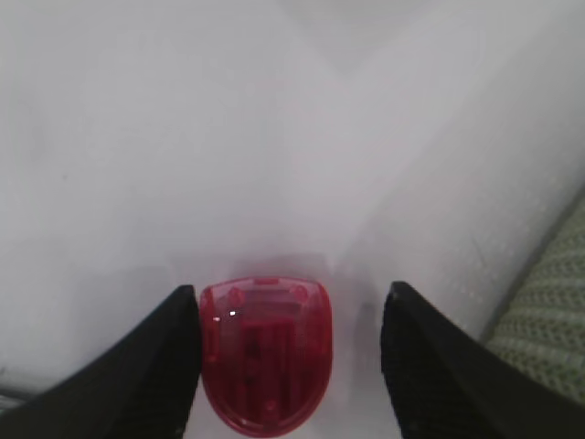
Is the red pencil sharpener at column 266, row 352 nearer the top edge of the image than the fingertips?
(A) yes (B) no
B
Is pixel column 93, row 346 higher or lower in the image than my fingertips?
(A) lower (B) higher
A
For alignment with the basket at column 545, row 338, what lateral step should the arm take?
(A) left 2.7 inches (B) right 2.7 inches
B
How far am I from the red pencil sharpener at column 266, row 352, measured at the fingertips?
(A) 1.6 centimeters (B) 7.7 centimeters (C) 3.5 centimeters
A
